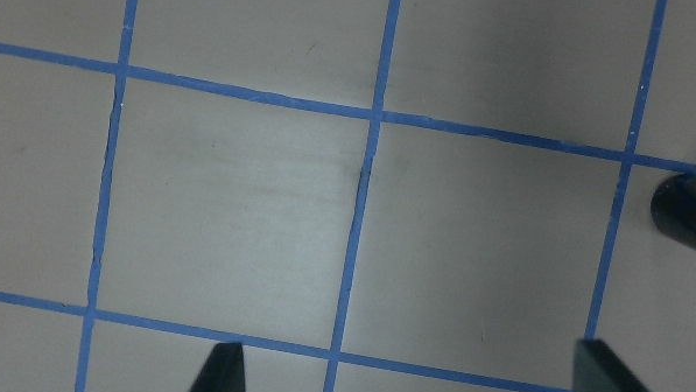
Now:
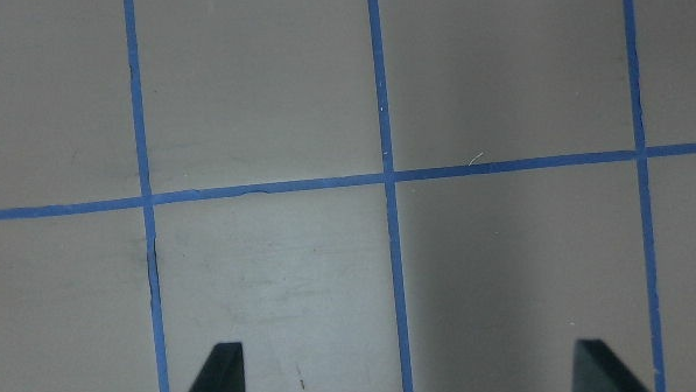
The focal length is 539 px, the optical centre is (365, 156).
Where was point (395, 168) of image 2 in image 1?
[637, 150]
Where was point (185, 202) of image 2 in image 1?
[415, 127]
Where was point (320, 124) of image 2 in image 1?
[575, 85]
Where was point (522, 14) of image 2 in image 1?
out of view
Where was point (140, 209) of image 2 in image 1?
[366, 122]
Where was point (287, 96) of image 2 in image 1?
[550, 47]
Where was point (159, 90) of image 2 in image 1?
[419, 4]
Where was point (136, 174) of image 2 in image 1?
[372, 85]
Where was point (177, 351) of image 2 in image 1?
[365, 274]
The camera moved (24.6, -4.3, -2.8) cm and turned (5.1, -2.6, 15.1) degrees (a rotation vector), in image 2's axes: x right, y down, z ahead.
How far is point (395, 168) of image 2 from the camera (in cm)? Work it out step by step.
In image 1: (637, 150)
Lens distortion: small
Without the rotation = (637, 150) rotated by (-5.1, 2.6, -15.1) degrees = (662, 122)
Disparity in x = 662 − 395 = 267 px
Pixels from centre = 662 − 365 = 297 px
Depth = (focal length × move right − pixels from centre × move ahead) / disparity = (539 × 24.6 − 297 × (-2.8)) / 267 = (13259.4 − (-831.6)) / 267 = 14091 / 267 = 52.8 cm
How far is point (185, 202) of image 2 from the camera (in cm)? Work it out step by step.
In image 1: (415, 127)
Lens distortion: small
Without the rotation = (415, 127) rotated by (-5.1, 2.6, -15.1) degrees = (436, 159)
Disparity in x = 436 − 185 = 251 px
Pixels from centre = 436 − 365 = 71 px
Depth = (focal length × move right − pixels from centre × move ahead) / disparity = (539 × 24.6 − 71 × (-2.8)) / 251 = (13259.4 − (-198.8)) / 251 = 13458.2 / 251 = 53.6 cm
